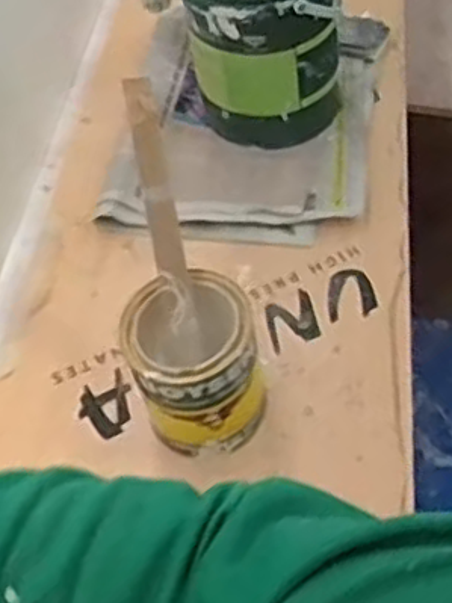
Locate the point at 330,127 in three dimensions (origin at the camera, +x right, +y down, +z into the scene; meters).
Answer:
(0.122, -0.203, 0.999)

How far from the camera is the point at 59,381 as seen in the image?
857mm

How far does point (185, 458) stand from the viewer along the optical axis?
0.784 metres

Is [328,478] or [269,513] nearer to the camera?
[269,513]

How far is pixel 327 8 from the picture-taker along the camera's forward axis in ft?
2.861

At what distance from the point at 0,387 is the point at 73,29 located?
0.495 m

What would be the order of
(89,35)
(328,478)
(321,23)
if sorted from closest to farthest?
(328,478), (321,23), (89,35)

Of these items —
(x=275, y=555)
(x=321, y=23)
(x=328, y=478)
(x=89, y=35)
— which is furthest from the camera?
(x=89, y=35)

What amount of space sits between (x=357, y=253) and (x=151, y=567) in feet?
2.040

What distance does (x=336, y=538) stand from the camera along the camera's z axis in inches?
12.37

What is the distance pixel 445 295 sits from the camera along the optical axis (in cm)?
175.9

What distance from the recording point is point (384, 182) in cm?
94.7

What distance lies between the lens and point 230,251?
91.4 centimetres

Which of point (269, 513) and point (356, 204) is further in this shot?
point (356, 204)

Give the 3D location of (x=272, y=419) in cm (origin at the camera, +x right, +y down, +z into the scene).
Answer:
(4.3, 10.2, 79.3)

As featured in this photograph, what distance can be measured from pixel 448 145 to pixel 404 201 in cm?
57.0

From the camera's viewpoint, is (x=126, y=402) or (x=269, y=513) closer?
(x=269, y=513)

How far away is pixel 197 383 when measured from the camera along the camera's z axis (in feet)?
2.284

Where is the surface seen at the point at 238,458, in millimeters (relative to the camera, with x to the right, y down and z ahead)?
(12, 132, 778)

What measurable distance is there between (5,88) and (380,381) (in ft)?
1.598

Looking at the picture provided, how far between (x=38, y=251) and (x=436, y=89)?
794mm

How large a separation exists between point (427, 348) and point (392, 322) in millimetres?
1002

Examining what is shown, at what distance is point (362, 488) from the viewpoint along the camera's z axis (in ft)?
2.513
